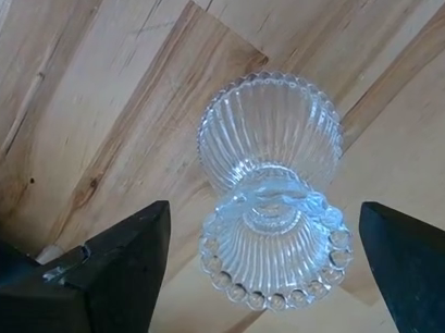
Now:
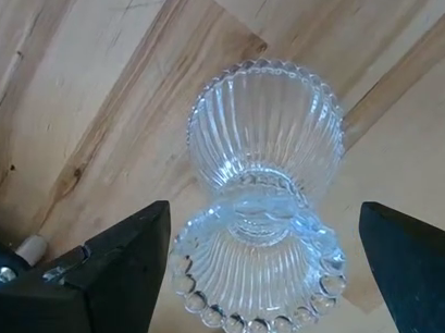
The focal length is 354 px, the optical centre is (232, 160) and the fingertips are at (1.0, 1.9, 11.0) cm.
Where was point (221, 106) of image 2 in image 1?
[230, 114]
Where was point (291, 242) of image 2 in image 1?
[300, 227]
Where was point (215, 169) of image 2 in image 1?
[229, 169]
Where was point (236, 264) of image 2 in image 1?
[255, 249]
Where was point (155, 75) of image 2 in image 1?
[166, 90]
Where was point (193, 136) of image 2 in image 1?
[204, 143]
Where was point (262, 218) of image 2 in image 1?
[276, 206]
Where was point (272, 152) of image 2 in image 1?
[279, 153]
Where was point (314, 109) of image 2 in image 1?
[314, 114]
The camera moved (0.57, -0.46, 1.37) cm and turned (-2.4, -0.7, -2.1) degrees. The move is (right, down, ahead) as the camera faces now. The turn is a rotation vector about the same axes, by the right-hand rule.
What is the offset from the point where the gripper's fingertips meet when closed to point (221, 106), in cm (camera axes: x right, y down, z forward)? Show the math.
Same point in image 1: (230, 114)
Lens distortion: small
Corrected for the turn = (230, 114) rotated by (2.4, 0.7, 2.1) degrees = (236, 99)
Shift in x = 236 - 221 = 15 px
Pixels from centre = 236 - 232 = 4 px
Depth = (focal length * move right - pixels from centre * move ahead) / shift = (354 * 0.57 - 4 * 1.37) / 15 = (201.78 - 5.48) / 15 = 196.3 / 15 = 13.1 cm
Right of the camera = (x - centre x) * depth / focal length = (221 - 232) * 13.1 / 354 = -0.4 cm
Down from the camera = (y - centre y) * depth / focal length = (106 - 160) * 13.1 / 354 = -2.0 cm
From the fingertips = (right, down, depth) - fingertips = (-0.4, -2.0, 13.1) - (1.0, 1.9, 11.0) = (-1.4, -3.9, 2.1) cm
Between the fingers? no
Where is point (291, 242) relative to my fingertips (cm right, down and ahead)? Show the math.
Same point in image 1: (300, 227)
Lens distortion: small
Corrected for the turn = (300, 227) rotated by (2.4, 0.7, 2.1) degrees = (302, 214)
Shift in y = 214 - 242 = -28 px
Pixels from centre = 214 - 160 = 54 px
Depth = (focal length * move down - pixels from centre * move ahead) / shift = (354 * (-0.46) - 54 * 1.37) / (-28) = (-162.84 - 73.98) / (-28) = -236.82 / (-28) = 8.5 cm
Right of the camera = (x - centre x) * depth / focal length = (291 - 232) * 8.5 / 354 = 1.4 cm
Down from the camera = (y - centre y) * depth / focal length = (242 - 160) * 8.5 / 354 = 2.0 cm
From the fingertips = (right, down, depth) - fingertips = (1.4, 2.0, 8.5) - (1.0, 1.9, 11.0) = (0.4, 0.1, -2.5) cm
Between the fingers? yes
